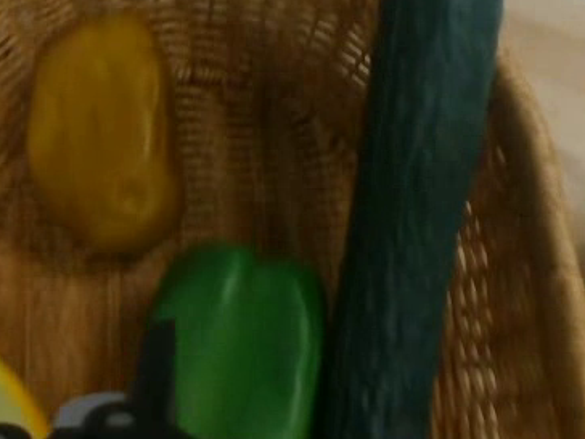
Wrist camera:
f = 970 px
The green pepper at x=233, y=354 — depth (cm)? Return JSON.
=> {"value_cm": 31.3}
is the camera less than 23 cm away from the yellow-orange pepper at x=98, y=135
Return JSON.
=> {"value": false}
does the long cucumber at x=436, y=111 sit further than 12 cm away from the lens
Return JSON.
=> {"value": true}
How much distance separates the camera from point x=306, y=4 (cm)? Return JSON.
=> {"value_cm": 38.4}
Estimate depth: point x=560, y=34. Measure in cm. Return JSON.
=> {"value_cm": 41.7}
